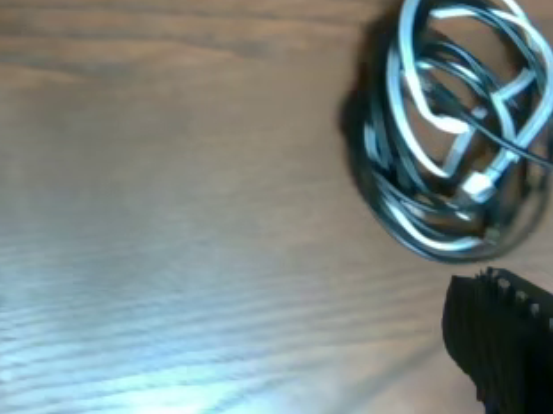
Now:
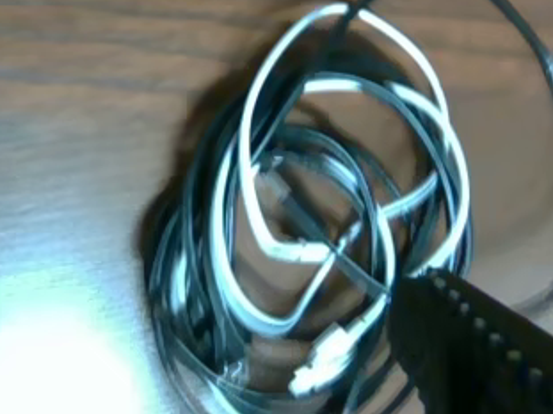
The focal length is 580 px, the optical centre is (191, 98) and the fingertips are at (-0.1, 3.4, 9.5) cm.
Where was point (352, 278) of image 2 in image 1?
[486, 141]
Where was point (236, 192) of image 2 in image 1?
[404, 84]
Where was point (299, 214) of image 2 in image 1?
[444, 99]
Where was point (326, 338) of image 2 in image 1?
[470, 179]
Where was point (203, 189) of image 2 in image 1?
[382, 83]
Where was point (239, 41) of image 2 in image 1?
out of view
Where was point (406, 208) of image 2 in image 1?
[513, 92]
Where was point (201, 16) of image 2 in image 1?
out of view
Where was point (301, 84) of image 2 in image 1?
[433, 11]
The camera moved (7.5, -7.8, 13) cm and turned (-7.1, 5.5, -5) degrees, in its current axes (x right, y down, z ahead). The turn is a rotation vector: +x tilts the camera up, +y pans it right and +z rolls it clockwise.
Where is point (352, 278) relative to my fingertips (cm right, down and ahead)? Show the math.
In image 1: (486, 141)
Lens distortion: small
Without the rotation = (486, 141) rotated by (7.1, -5.5, 5) degrees = (416, 91)
Shift in y = 91 - 278 = -187 px
Pixels from centre = 91 - 98 = -7 px
Depth = (focal length * move down - pixels from centre * move ahead) / shift = (580 * (-7.8) - (-7) * 13) / (-187) = (-4524 - (-91)) / (-187) = -4433 / (-187) = 23.7 cm
Right of the camera = (x - centre x) * depth / focal length = (352 - 191) * 23.7 / 580 = 6.6 cm
Down from the camera = (y - centre y) * depth / focal length = (278 - 98) * 23.7 / 580 = 7.4 cm
Offset = (right, down, depth) - fingertips = (6.6, 7.4, 23.7) - (-0.1, 3.4, 9.5) = (6.7, 4.0, 14.2) cm
Between the fingers? no
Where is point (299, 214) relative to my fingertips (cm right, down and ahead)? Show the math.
In image 1: (444, 99)
Lens distortion: small
Without the rotation = (444, 99) rotated by (7.1, -5.5, 5) degrees = (383, 47)
Shift in y = 47 - 214 = -167 px
Pixels from centre = 47 - 98 = -51 px
Depth = (focal length * move down - pixels from centre * move ahead) / shift = (580 * (-7.8) - (-51) * 13) / (-167) = (-4524 - (-663)) / (-167) = -3861 / (-167) = 23.1 cm
Right of the camera = (x - centre x) * depth / focal length = (299 - 191) * 23.1 / 580 = 4.3 cm
Down from the camera = (y - centre y) * depth / focal length = (214 - 98) * 23.1 / 580 = 4.6 cm
Offset = (right, down, depth) - fingertips = (4.3, 4.6, 23.1) - (-0.1, 3.4, 9.5) = (4.4, 1.2, 13.6) cm
Between the fingers? no
